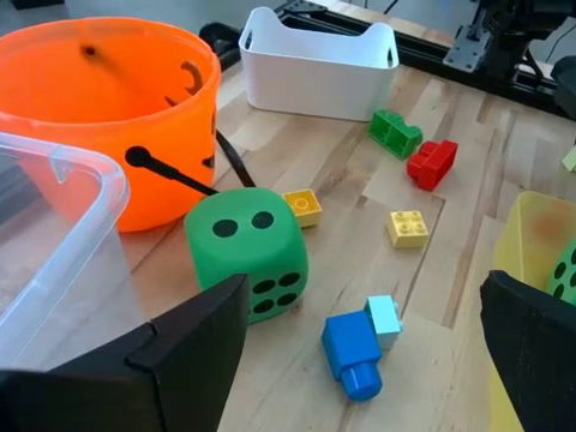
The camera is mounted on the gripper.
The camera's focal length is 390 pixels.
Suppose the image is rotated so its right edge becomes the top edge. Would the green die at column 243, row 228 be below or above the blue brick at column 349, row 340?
Below.
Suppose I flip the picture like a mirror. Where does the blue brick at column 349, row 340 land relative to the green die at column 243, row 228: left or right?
Left.
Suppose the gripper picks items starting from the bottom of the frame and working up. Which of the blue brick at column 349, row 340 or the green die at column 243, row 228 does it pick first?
The blue brick.
